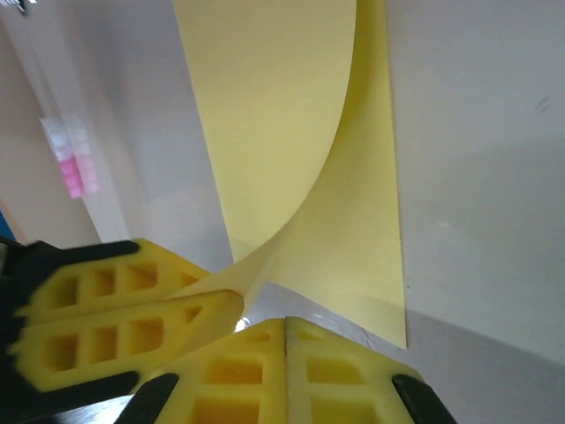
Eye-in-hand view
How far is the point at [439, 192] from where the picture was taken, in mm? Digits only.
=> 91
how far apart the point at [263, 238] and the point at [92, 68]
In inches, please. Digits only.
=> 9.0
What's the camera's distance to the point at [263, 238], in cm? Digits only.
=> 17.7
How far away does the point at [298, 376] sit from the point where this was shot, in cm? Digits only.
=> 6.3
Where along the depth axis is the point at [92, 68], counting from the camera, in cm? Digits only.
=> 28.7
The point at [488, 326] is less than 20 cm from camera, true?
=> Yes
